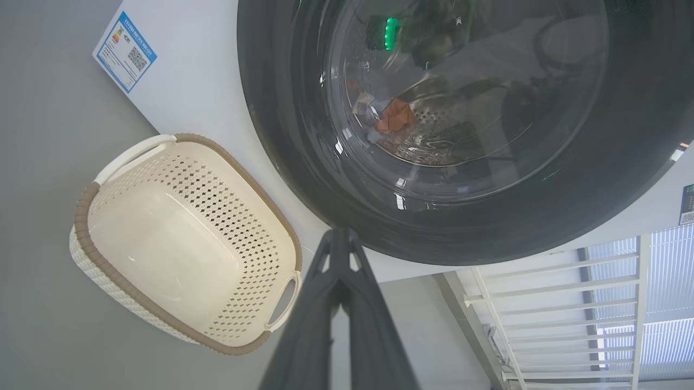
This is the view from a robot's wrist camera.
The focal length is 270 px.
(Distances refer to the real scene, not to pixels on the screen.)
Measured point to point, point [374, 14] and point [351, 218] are twenty-six centimetres apart.
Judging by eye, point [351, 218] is thirty-nine centimetres from the camera.
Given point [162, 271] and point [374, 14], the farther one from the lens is point [162, 271].
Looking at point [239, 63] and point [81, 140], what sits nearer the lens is point [239, 63].
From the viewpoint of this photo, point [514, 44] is twenty-eight centimetres away.
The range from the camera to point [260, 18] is twenty-seven centimetres.
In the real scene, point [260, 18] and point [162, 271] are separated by thirty-nine centimetres, point to point.
